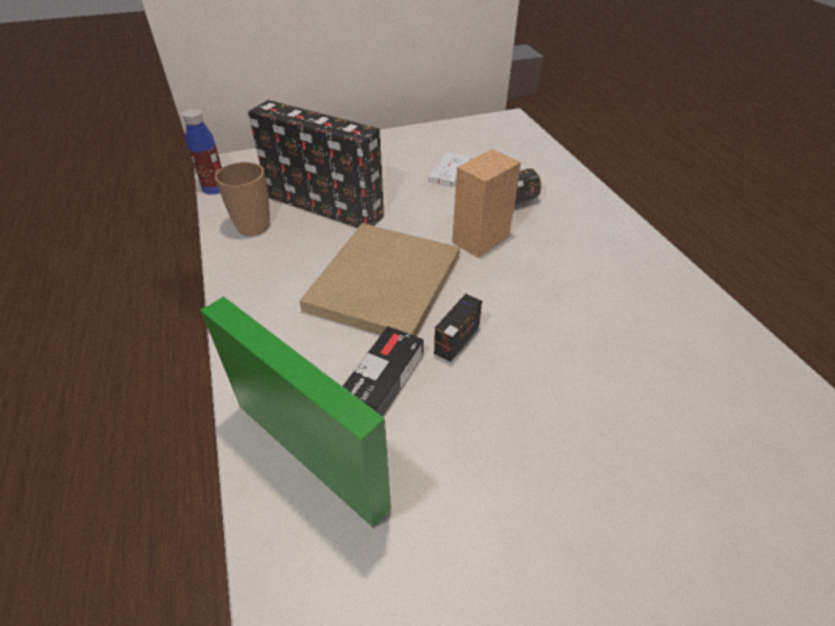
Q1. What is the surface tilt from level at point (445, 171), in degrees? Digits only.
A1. 1

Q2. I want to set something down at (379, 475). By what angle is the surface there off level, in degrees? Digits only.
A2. 90

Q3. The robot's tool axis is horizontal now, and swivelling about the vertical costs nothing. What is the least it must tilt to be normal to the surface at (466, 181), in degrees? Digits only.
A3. 0

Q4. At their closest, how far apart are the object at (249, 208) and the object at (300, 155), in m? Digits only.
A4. 0.042

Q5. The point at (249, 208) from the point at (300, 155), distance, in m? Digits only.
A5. 0.113

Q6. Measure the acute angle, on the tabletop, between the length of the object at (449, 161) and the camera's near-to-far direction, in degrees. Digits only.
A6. 23

